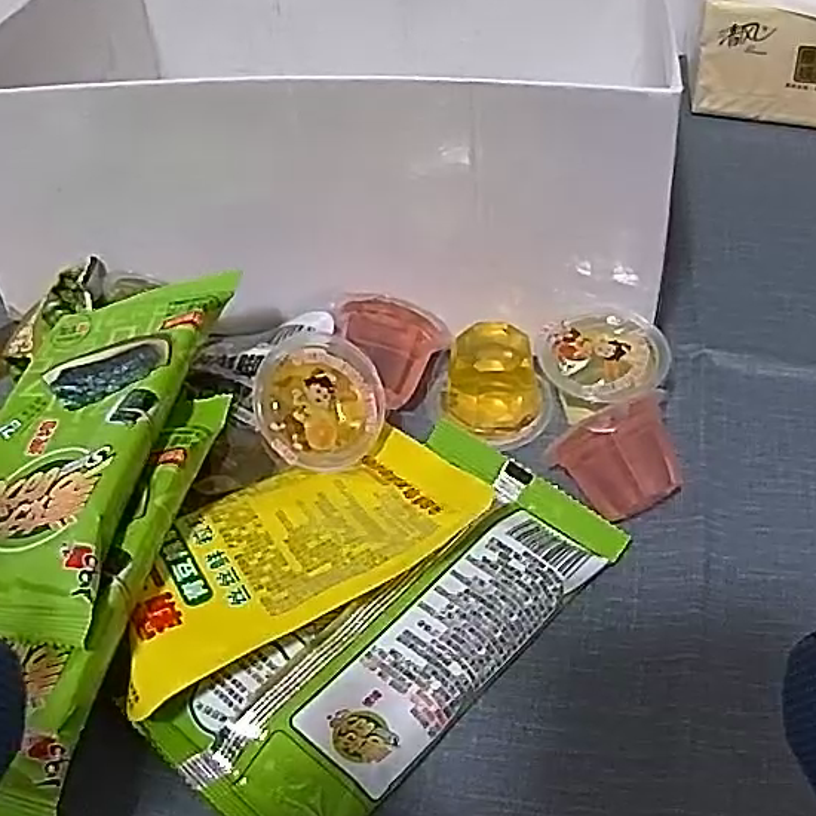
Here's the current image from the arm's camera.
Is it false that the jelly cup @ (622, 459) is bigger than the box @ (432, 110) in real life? yes
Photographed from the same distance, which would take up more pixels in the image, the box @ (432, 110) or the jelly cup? the box
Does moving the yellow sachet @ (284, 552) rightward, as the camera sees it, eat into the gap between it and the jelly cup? yes
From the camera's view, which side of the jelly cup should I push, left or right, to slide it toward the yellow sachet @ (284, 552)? right
